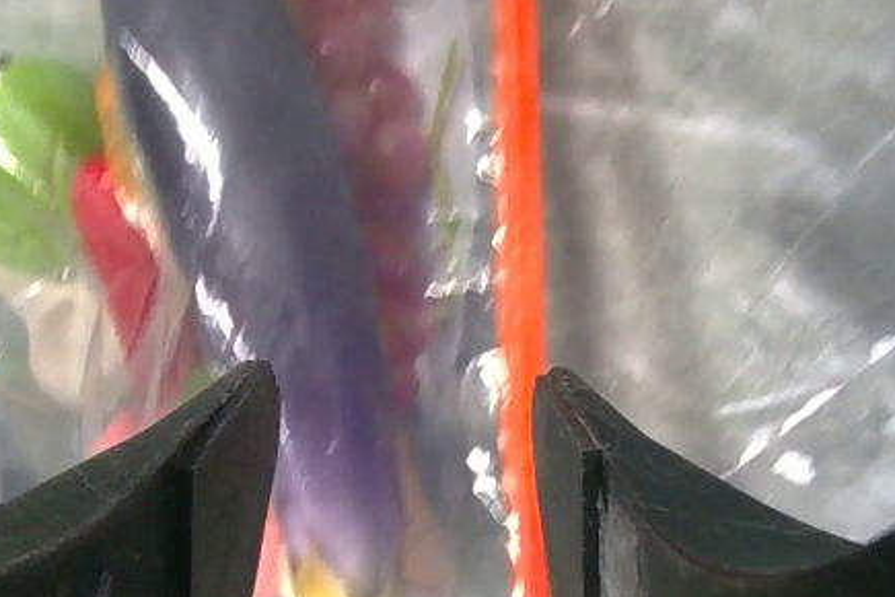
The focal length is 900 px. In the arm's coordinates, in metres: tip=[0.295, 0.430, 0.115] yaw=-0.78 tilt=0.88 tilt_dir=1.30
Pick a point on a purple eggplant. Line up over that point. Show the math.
Purple eggplant: at (225, 130)
Where the gripper would land: (620, 297)
Error right in the image: about -0.068 m
Error up in the image: about 0.044 m
Image right, in the arm's axes = (cos(yaw), sin(yaw)) = (cos(-0.78), sin(-0.78)) = (0.711, -0.703)
Image up, in the arm's axes = (-sin(yaw), cos(yaw)) = (0.703, 0.711)
Move = error right * image right + error up * image up = -0.068 * (0.711, -0.703) + 0.044 * (0.703, 0.711) = (-0.017, 0.079) m
Goal = tip + move = (0.295, 0.430) + (-0.017, 0.079) = (0.278, 0.509) m
Distance to move = sqrt((-0.017)^2 + 0.079^2) = 0.081 m
Lined up already (within 0.02 m)? 0.081 >= 0.02, so no
